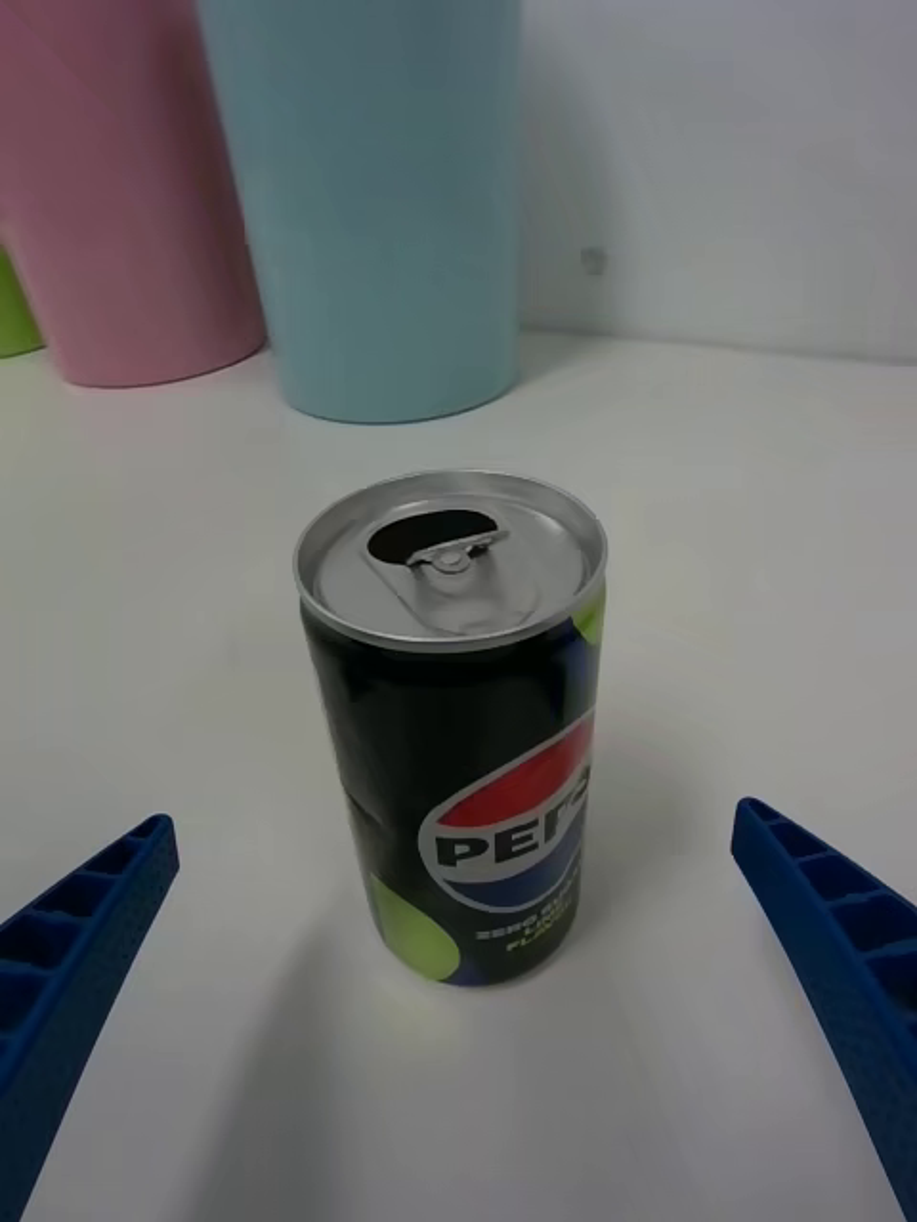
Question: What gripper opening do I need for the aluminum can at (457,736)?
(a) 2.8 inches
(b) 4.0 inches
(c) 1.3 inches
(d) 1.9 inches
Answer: (d) 1.9 inches

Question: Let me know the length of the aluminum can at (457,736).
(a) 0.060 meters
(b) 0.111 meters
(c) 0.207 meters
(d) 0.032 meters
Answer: (b) 0.111 meters

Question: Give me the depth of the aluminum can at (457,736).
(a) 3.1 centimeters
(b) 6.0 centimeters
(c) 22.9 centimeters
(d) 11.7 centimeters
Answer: (d) 11.7 centimeters

